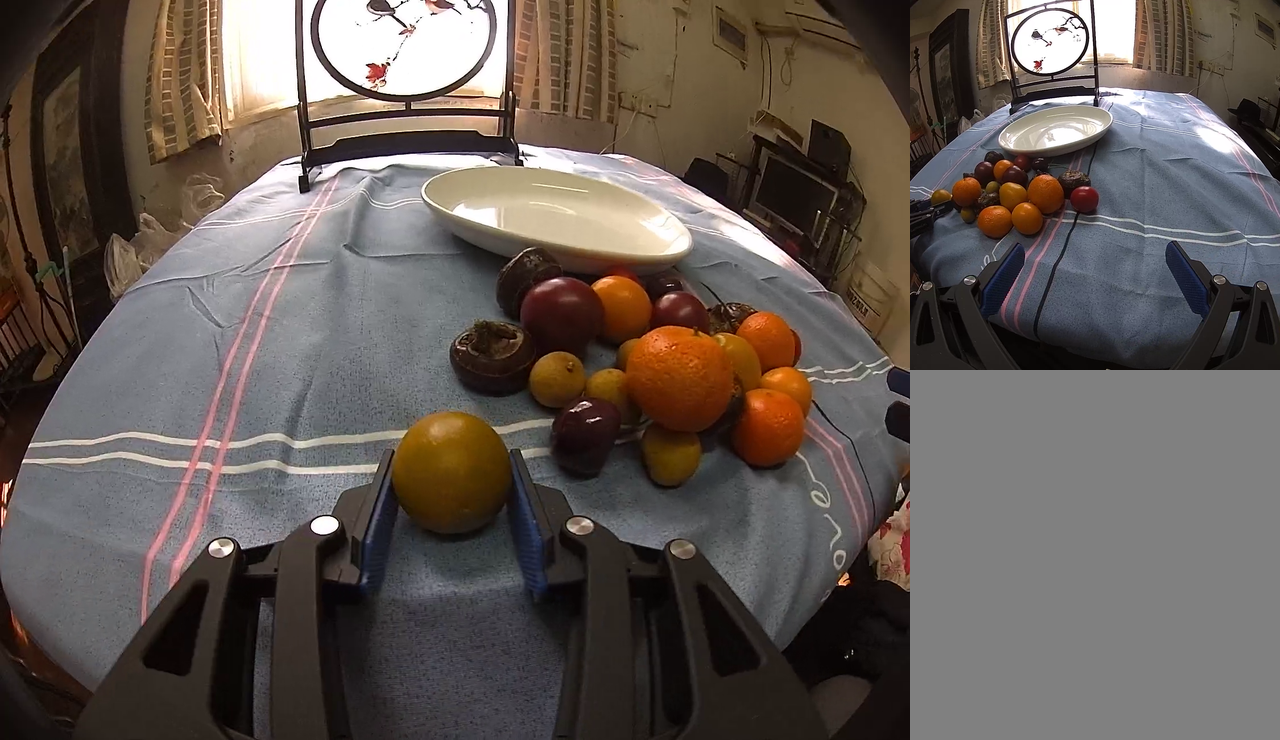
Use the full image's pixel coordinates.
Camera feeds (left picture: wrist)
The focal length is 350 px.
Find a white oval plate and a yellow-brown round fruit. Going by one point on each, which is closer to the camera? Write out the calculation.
White oval plate: at (557, 213), depth: about 32.4 cm
Yellow-brown round fruit: at (452, 472), depth: about 9.1 cm
Compare the depths: 9.1 < 32.4
Answer: yellow-brown round fruit
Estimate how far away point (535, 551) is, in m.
0.074
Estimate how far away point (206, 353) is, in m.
0.172
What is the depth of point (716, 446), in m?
0.126
